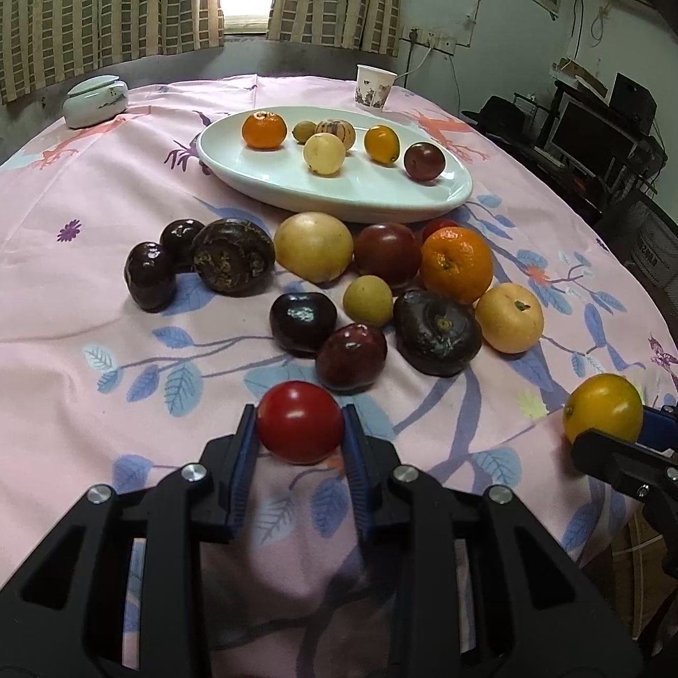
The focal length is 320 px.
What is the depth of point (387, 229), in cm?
16.7
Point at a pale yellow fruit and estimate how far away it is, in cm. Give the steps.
Position in the image: (314, 245)
Endpoints: (278, 227), (349, 263)
Size in the image = √((349 - 278)² + (263 - 227)²) = 80 px
Real size ≈ 4.4 cm
Distance from the camera = focal length × real size / size in the image = 320 × 4.4 / 80 = 17.6 cm
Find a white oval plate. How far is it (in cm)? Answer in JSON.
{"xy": [366, 191], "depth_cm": 24.7}
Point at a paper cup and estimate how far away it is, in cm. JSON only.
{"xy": [375, 83], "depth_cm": 41.4}
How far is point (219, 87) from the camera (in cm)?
50.7
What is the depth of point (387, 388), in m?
0.142
